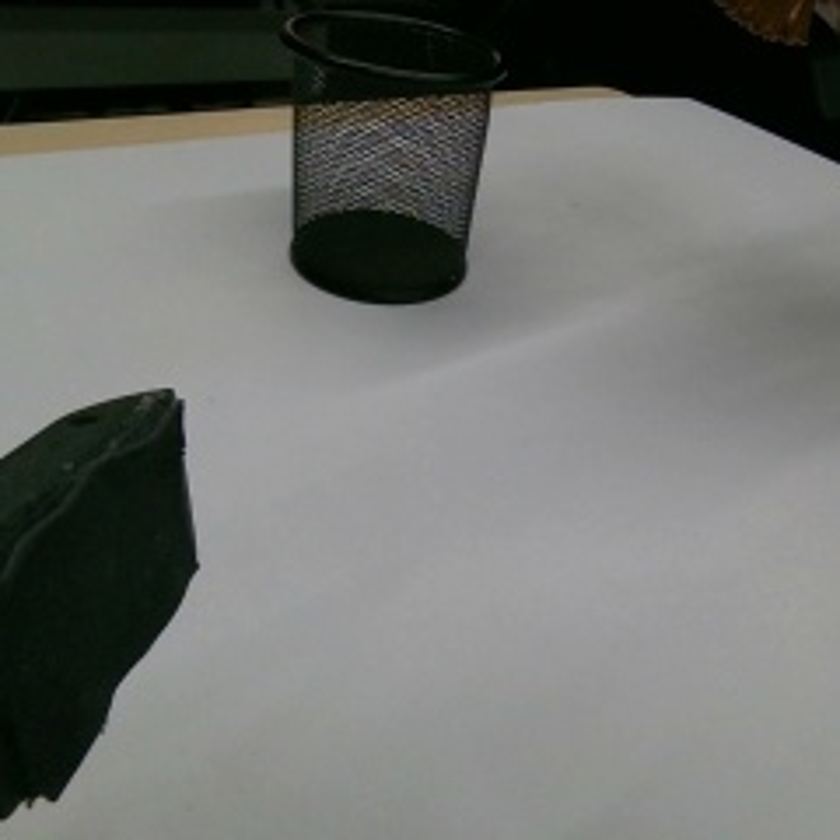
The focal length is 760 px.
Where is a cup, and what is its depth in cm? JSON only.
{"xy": [397, 78], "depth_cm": 27.1}
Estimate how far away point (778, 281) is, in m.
0.426
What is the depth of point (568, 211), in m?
0.450
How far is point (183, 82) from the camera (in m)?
1.632
